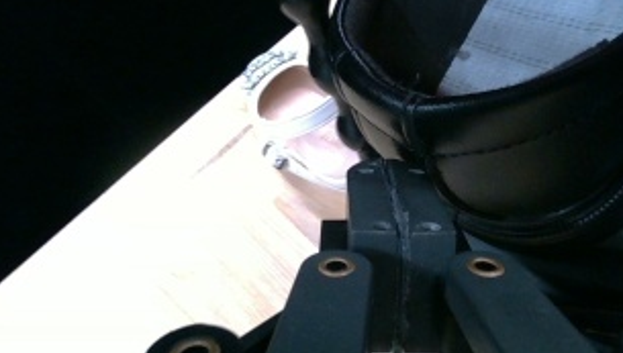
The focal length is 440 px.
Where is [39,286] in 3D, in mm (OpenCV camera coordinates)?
(-230, 94, 395)

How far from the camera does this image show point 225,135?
1.381 ft

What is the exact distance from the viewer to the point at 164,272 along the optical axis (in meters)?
0.35

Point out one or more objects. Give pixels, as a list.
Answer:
- black shoe (532, 133)

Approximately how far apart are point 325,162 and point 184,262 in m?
0.15

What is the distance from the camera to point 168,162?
430 millimetres

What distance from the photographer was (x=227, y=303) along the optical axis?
0.31 meters

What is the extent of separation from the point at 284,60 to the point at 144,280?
21.1 cm

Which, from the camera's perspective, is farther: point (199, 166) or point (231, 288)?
point (199, 166)

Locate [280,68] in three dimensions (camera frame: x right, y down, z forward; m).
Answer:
(-0.025, -0.091, 0.376)

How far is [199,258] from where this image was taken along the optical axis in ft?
1.14

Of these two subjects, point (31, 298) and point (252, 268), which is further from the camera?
point (31, 298)

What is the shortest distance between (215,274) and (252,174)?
0.293 ft

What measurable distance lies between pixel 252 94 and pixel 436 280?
31.8 centimetres

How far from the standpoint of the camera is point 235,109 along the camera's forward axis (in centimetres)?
44.0

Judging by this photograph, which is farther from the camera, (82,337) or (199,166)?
(199,166)

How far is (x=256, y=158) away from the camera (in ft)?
1.27

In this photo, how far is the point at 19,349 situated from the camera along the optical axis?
361 mm
